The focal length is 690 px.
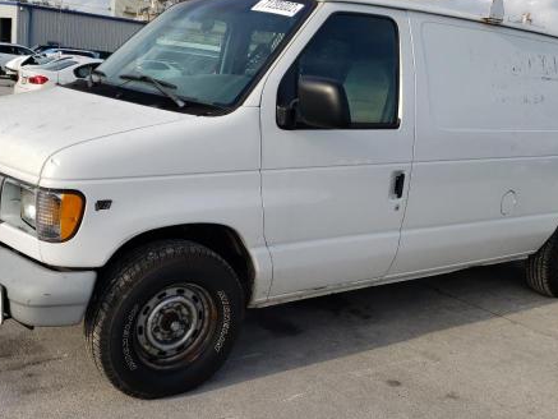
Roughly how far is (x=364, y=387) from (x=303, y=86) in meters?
1.72

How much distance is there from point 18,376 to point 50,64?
1837cm

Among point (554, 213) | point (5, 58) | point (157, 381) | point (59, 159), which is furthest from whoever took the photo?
point (5, 58)

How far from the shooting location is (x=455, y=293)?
5763 millimetres

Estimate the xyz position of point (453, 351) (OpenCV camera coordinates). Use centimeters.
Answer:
(114, 93, 452)

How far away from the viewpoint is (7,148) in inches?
126

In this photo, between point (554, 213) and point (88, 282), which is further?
point (554, 213)

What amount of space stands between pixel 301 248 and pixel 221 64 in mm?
1092

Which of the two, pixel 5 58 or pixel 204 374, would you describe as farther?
pixel 5 58

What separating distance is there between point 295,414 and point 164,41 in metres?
2.28

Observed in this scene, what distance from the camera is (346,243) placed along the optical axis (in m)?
3.96

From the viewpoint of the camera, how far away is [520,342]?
15.8 feet

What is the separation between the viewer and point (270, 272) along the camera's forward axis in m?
3.67

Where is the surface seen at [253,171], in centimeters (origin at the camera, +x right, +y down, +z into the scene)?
(-13, -19, 345)

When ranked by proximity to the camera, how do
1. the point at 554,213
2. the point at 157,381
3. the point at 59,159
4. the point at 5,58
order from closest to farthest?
the point at 59,159 < the point at 157,381 < the point at 554,213 < the point at 5,58

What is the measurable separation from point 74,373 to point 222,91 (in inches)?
66.7

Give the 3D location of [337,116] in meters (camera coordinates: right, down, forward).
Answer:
(0.29, -0.47, 3.44)

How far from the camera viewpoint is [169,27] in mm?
4248

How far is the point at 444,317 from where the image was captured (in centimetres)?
515

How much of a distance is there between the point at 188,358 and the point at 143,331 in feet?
1.05

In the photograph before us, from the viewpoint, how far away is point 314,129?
3.63 metres

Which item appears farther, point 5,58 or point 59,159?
point 5,58

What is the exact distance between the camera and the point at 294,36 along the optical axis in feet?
11.9
